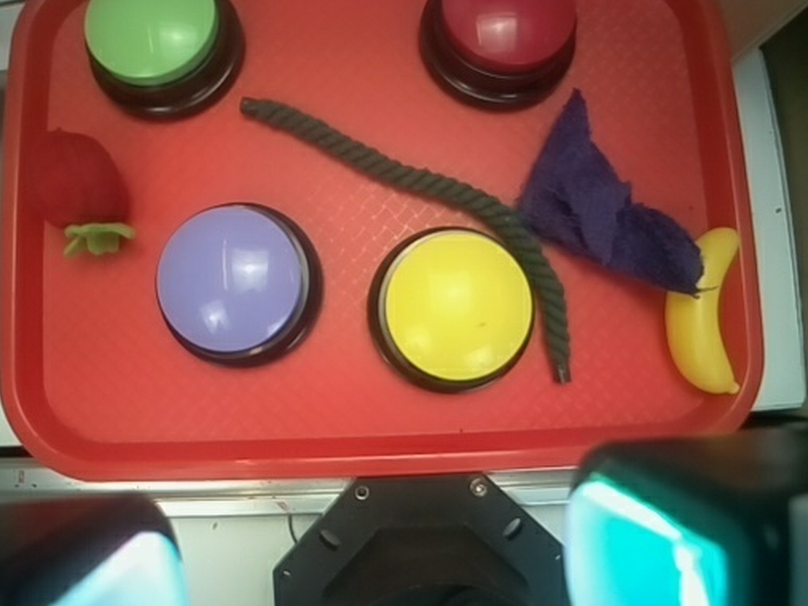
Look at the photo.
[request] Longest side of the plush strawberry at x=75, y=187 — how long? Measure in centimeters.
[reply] 6.8
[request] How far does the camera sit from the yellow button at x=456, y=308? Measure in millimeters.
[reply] 253
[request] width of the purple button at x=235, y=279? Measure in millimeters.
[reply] 80
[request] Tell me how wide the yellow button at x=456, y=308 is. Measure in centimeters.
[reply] 8.0
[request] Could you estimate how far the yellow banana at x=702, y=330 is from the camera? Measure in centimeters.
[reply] 27.2
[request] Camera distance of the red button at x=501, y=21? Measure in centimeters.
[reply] 26.0
